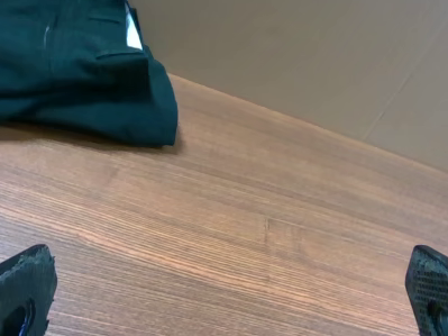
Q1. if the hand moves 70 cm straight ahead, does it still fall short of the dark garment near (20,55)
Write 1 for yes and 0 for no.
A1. 0

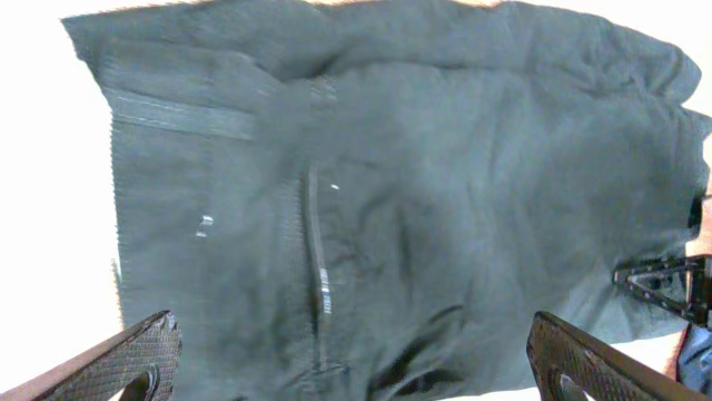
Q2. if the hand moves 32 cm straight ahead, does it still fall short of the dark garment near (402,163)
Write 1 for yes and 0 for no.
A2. 0

